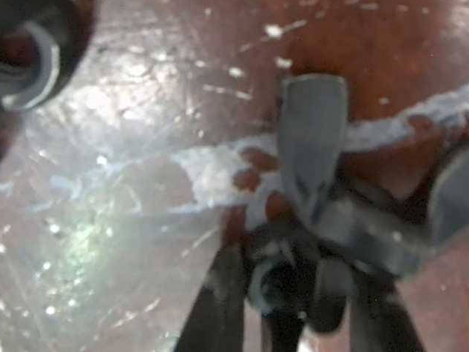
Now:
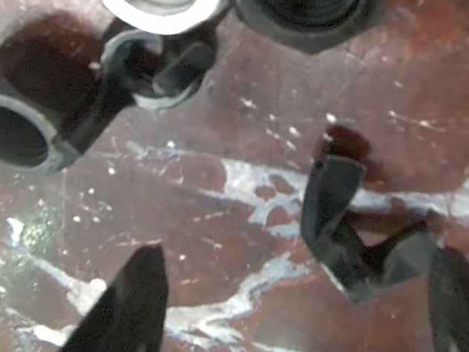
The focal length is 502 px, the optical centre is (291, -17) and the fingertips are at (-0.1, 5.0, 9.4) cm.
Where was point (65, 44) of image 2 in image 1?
out of view
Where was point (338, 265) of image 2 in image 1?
[362, 235]
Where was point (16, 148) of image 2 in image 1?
out of view
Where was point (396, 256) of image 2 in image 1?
[441, 195]
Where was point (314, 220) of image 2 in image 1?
[299, 180]
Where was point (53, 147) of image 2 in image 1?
out of view
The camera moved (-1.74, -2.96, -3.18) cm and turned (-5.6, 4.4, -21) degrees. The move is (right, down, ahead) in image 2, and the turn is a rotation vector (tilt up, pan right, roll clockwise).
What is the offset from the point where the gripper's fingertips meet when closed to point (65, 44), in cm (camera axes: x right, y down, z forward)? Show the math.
Same point in image 1: out of view, so can't triangulate
Estimated depth ≈ 10.6 cm
Right of the camera = (x - centre x) × depth / focal length = (65 - 291) × 10.6 / 502 = -4.8 cm
Down from the camera = (y - centre y) × depth / focal length = (44 - (-17)) × 10.6 / 502 = 1.3 cm
From the fingertips = (right, down, depth) - fingertips = (-4.8, 1.3, 10.6) - (-0.1, 5.0, 9.4) = (-4.7, -3.7, 1.2) cm
Between the fingers? no
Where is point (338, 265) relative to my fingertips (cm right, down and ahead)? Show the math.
Same point in image 1: (362, 235)
Lens distortion: small
Without the rotation = (362, 235) rotated by (5.6, -4.4, 21) degrees = (240, 178)
Parallax in x = 240 - 338 = -98 px
Pixels from centre = 240 - 291 = -51 px
Depth = (focal length × move right - pixels from centre × move ahead) / parallax = (502 × (-1.74) - (-51) × (-3.18)) / (-98) = (-873.48 - 162.18) / (-98) = -1035.66 / (-98) = 10.6 cm
Right of the camera ≈ 1.0 cm
Down from the camera ≈ 5.6 cm
From the fingertips = (right, down, depth) - fingertips = (1.0, 5.6, 10.6) - (-0.1, 5.0, 9.4) = (1.1, 0.6, 1.2) cm
Between the fingers? maybe
